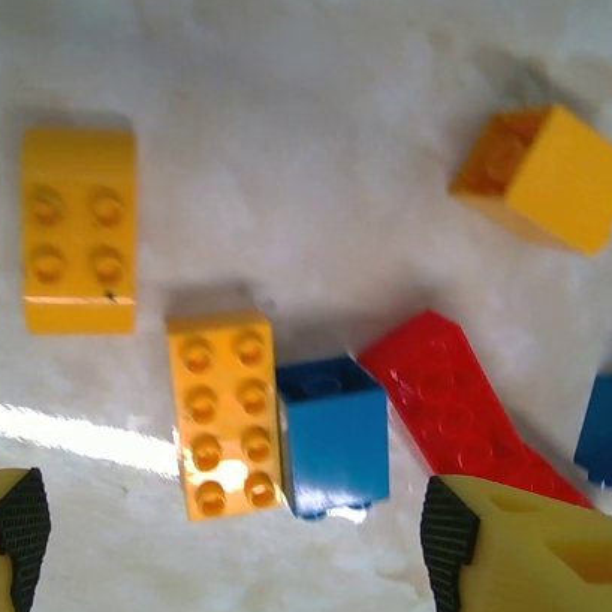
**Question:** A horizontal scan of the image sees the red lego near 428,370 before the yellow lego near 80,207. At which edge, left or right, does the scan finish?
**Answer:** left

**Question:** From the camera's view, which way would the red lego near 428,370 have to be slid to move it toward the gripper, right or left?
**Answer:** left

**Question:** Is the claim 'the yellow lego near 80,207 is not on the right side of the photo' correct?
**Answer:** yes

